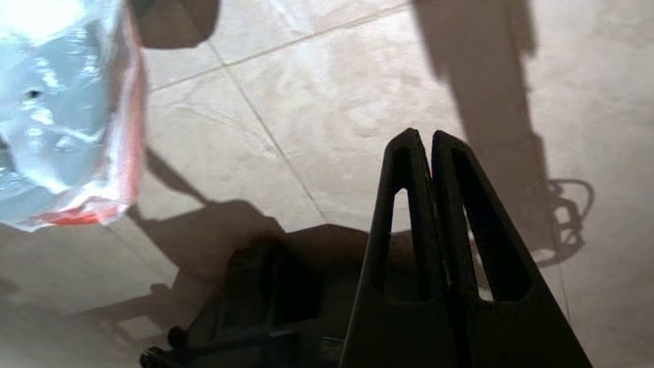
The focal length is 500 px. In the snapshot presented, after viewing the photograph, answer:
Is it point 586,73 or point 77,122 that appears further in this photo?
point 586,73

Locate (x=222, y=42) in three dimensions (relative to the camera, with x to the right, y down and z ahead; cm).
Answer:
(-10.9, -15.1, 54.4)

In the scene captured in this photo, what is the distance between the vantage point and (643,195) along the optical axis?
651mm

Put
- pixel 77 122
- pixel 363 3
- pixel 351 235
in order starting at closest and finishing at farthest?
pixel 77 122 → pixel 363 3 → pixel 351 235

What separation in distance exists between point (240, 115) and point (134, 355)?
0.67 metres

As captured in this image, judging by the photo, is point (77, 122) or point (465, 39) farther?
point (465, 39)

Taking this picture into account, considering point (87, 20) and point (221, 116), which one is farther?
point (221, 116)

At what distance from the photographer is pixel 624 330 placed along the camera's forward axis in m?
0.89

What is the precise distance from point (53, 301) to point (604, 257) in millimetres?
924

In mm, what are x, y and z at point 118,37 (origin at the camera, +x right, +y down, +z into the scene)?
(-102, -73, 258)

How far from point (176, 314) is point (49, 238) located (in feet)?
0.80

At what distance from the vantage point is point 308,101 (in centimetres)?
58.8

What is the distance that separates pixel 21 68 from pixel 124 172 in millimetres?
95

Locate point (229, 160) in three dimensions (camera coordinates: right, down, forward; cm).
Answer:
(-12.3, -3.1, 66.2)

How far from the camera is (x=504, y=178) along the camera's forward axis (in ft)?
2.13

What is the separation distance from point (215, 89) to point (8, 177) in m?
0.30

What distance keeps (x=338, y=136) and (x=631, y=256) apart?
1.692 ft

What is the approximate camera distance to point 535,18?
1.604 feet

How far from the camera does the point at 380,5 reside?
495 mm

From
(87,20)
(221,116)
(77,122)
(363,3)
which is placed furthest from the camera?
(221,116)

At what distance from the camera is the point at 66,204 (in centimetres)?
34.0

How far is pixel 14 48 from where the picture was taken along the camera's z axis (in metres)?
0.25

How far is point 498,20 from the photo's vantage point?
0.49m
